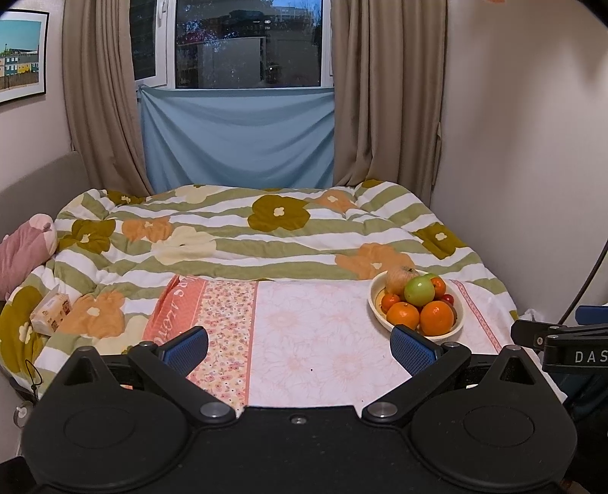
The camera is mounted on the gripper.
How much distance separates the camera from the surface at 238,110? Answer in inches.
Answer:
55.9 inches
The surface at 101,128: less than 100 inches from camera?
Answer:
yep
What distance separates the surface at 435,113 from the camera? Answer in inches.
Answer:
51.1 inches
